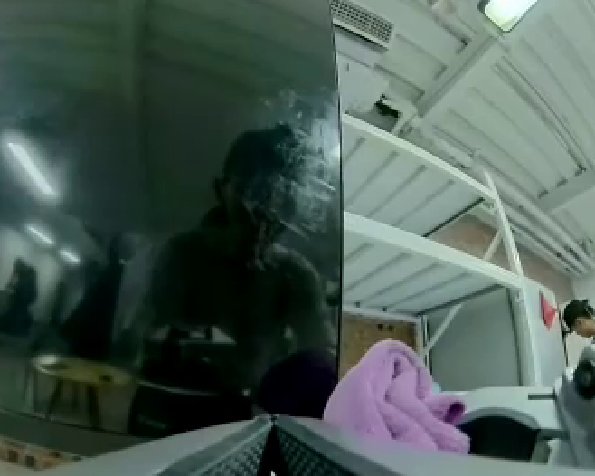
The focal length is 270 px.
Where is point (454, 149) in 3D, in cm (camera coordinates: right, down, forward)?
(104.5, -60.9, 170.9)

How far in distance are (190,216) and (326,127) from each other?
0.129 metres

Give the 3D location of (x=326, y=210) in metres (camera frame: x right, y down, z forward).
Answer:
(0.020, -0.019, 0.186)

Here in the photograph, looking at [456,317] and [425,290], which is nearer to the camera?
[425,290]

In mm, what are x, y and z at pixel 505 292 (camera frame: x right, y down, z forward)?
(908, 204, 1033)

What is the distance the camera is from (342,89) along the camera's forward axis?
146.2cm

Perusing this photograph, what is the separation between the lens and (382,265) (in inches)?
35.20

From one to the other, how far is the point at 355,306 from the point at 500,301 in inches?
25.94

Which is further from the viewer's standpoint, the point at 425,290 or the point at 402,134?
the point at 402,134

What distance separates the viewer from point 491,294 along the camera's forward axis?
3.590 feet

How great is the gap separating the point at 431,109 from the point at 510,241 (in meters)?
1.034

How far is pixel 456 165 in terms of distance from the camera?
179.4 centimetres

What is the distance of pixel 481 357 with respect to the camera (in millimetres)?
1060

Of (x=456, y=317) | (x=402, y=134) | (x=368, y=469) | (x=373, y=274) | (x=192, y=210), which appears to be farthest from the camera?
(x=402, y=134)

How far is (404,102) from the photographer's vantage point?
1.589 meters

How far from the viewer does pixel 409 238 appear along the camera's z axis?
719 millimetres

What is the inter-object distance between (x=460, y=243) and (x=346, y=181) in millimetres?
1384

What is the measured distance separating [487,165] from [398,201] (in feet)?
5.154

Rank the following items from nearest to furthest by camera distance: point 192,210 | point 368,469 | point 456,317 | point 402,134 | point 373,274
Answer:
point 368,469, point 192,210, point 373,274, point 456,317, point 402,134

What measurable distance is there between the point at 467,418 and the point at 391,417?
3.02 inches

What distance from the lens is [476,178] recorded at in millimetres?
1884

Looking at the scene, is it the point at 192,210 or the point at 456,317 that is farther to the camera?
the point at 456,317

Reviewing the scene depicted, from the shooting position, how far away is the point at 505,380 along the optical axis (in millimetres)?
927
